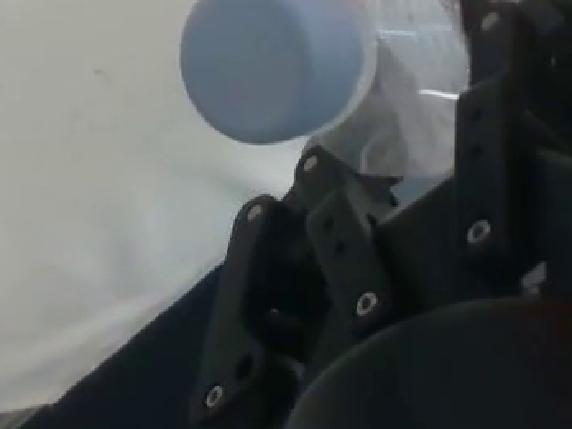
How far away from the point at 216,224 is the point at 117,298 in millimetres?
110

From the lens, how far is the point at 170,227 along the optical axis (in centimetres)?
75.4

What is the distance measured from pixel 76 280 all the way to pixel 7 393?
0.222 metres

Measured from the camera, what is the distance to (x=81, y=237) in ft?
2.246

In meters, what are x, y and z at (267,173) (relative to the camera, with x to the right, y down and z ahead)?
(-0.014, -0.031, 0.751)

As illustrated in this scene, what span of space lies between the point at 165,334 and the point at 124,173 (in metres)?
0.416

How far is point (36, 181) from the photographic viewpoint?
1.895 ft

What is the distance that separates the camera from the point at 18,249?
649 millimetres

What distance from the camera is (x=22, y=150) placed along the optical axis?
0.537 meters

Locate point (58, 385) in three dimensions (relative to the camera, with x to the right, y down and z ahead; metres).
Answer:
(-0.219, 0.164, 0.975)

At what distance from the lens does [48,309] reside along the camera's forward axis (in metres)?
0.777

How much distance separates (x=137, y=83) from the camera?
0.535 m

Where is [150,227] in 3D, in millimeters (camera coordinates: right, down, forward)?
(-99, 10, 734)

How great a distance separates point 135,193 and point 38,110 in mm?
161

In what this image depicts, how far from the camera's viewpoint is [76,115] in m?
0.534

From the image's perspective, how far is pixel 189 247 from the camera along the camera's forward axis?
81.5 centimetres
